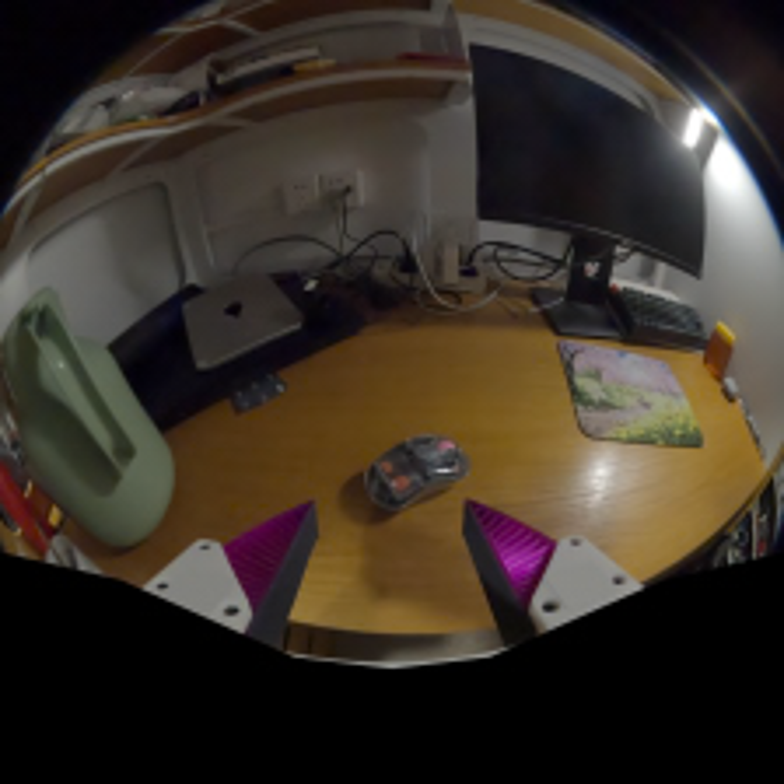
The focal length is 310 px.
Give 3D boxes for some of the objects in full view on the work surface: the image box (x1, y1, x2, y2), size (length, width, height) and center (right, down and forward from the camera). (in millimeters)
1. computer mouse: [364, 434, 469, 511]; [93, 51, 36]; [24, 75, 273] mm

